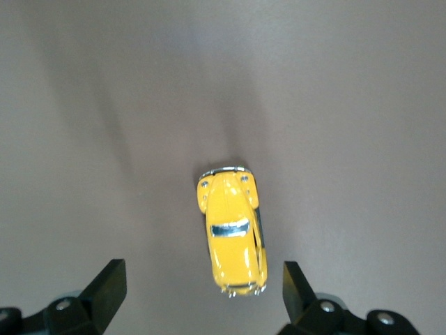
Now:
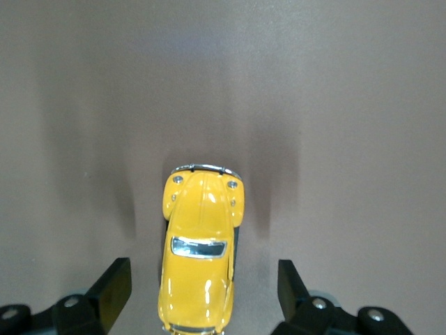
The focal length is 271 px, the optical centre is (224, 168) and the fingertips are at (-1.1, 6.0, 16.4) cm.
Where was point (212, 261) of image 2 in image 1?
[242, 237]
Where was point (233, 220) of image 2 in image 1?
[251, 204]
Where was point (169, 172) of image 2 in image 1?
[198, 179]
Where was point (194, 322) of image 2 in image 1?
[242, 279]
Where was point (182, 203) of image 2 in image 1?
[211, 200]
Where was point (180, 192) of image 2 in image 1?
[208, 192]
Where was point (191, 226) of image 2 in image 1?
[222, 215]
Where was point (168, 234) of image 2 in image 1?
[207, 224]
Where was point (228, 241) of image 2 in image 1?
[250, 220]
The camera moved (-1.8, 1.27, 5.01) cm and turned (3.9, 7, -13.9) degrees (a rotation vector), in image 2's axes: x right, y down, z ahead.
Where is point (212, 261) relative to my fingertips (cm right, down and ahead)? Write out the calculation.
Same point in image 1: (242, 237)
Lens distortion: small
Without the rotation = (242, 237) rotated by (-3.9, -7, 13.9) degrees = (189, 255)
Shift in x = 189 - 212 = -23 px
Pixels from centre = 189 - 224 = -35 px
Depth = (focal length · move right - pixels from centre · move ahead) / shift = (271 · (-1.8) - (-35) · 5.01) / (-23) = (-487.8 - (-175.35)) / (-23) = -312.45 / (-23) = 13.6 cm
Right of the camera = (x - centre x) · depth / focal length = (212 - 224) · 13.6 / 271 = -0.6 cm
Down from the camera = (y - centre y) · depth / focal length = (261 - 168) · 13.6 / 271 = 4.7 cm
From the fingertips = (right, down, depth) - fingertips = (-0.6, 4.7, 13.6) - (-1.1, 6.0, 16.4) = (0.5, -1.3, -2.8) cm
If I closed now, would that point be between the fingertips? maybe
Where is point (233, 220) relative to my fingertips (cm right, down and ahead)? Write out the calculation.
Same point in image 1: (251, 204)
Lens distortion: small
Without the rotation = (251, 204) rotated by (-3.9, -7, 13.9) degrees = (206, 224)
Shift in x = 206 - 233 = -27 px
Pixels from centre = 206 - 224 = -18 px
Depth = (focal length · move right - pixels from centre · move ahead) / shift = (271 · (-1.8) - (-18) · 5.01) / (-27) = (-487.8 - (-90.18)) / (-27) = -397.62 / (-27) = 14.7 cm
Right of the camera = (x - centre x) · depth / focal length = (233 - 224) · 14.7 / 271 = 0.5 cm
Down from the camera = (y - centre y) · depth / focal length = (220 - 168) · 14.7 / 271 = 2.8 cm
From the fingertips = (right, down, depth) - fingertips = (0.5, 2.8, 14.7) - (-1.1, 6.0, 16.4) = (1.6, -3.2, -1.7) cm
If I closed now, would that point be between the fingertips? no
